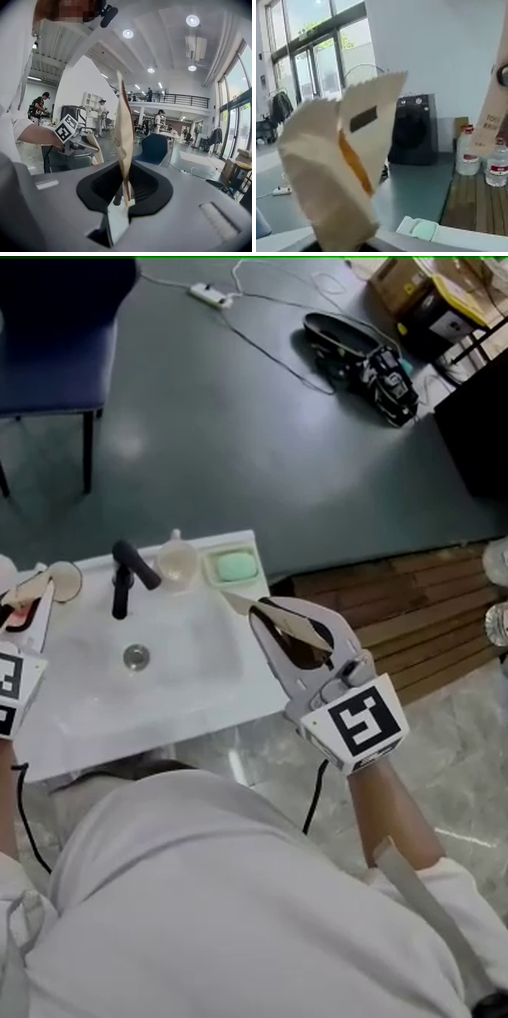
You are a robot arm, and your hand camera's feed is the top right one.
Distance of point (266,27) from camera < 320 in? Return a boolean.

True

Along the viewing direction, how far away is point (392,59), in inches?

I'd estimate 115.6 in.

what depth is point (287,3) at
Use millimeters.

3985 mm or so.

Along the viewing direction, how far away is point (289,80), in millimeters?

That's 4486 mm.

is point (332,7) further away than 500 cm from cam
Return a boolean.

False

